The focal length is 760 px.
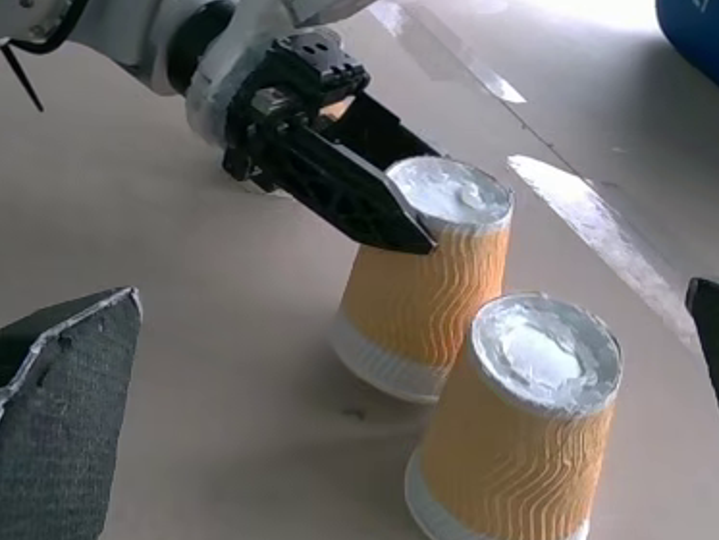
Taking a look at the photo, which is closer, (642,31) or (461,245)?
(461,245)

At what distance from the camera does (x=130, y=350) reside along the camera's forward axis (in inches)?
3.76

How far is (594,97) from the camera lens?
574 millimetres

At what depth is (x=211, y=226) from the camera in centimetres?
41.9

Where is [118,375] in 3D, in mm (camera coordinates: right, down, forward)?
(-29, 13, 92)

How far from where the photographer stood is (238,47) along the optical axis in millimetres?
314

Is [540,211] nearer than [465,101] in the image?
Yes

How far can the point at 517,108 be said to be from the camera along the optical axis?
553 millimetres

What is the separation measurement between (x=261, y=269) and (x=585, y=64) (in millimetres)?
363

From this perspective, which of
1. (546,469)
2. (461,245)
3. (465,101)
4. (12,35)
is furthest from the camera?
(465,101)

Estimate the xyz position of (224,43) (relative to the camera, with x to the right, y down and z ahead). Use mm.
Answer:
(-58, -96, 318)

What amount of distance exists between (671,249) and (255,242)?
9.26 inches

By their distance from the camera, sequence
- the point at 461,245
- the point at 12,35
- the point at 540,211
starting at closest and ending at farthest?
1. the point at 461,245
2. the point at 12,35
3. the point at 540,211

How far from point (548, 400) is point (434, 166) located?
117mm

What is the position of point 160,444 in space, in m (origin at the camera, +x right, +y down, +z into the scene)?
(-0.081, 0.071, 0.311)

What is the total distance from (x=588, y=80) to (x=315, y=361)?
372 millimetres

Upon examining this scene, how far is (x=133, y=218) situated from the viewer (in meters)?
0.418

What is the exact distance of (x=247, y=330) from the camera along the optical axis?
36.1 centimetres

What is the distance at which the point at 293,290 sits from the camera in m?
0.385

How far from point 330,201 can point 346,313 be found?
59 millimetres

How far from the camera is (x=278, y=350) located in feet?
1.159

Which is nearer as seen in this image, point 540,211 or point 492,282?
point 492,282

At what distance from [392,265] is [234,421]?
9.4 centimetres
